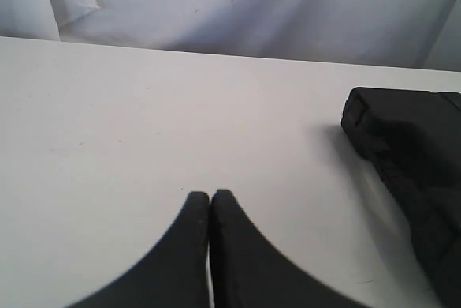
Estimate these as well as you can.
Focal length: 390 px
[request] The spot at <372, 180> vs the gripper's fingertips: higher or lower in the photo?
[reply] Higher.
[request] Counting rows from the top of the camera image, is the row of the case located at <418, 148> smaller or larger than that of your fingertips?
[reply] Smaller.
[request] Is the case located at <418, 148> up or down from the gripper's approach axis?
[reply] Down.
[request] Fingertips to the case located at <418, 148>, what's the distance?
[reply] Roughly 34.6 cm.
